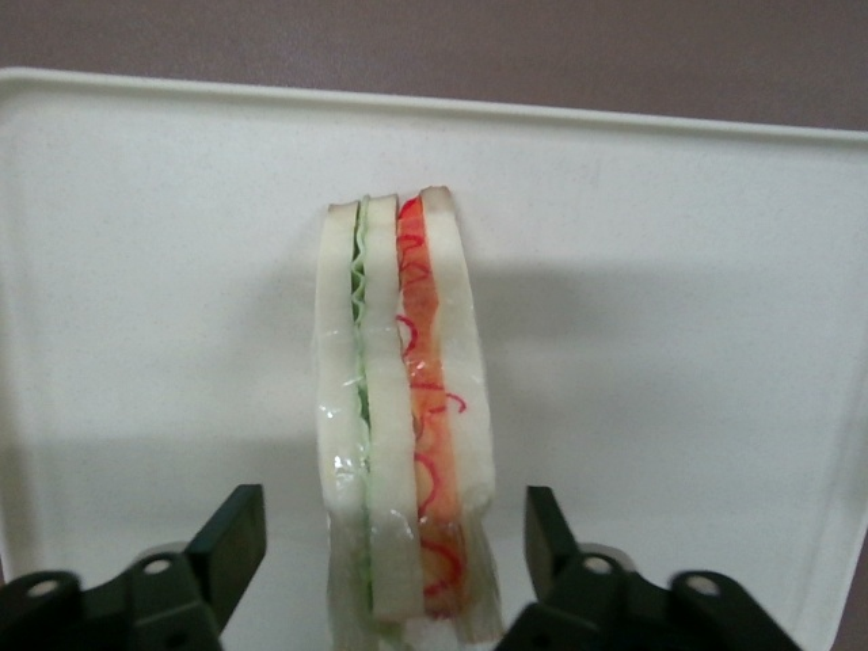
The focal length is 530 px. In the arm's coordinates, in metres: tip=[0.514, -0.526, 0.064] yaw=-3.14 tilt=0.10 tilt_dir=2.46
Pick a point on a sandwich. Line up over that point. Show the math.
Sandwich: at (400, 461)
Going straight down, the gripper lands at: (398, 501)
Offset right in the image ≈ 0.001 m
Offset up in the image ≈ 0.023 m
Image right, in the arm's axes = (cos(yaw), sin(yaw)) = (cos(-3.14), sin(-3.14)) = (-1.000, -0.002)
Image up, in the arm's axes = (-sin(yaw), cos(yaw)) = (0.002, -1.000)
Move = offset right * image right + offset up * image up = 0.001 * (-1.000, -0.002) + 0.023 * (0.002, -1.000) = (-0.001, -0.023) m
New position = tip + move = (0.514, -0.526) + (-0.001, -0.023) = (0.513, -0.549) m
Distance to move = sqrt((-0.001)^2 + (-0.023)^2) = 0.023 m
Lined up to begin with (within 0.02 m)? 0.023 >= 0.02, so no
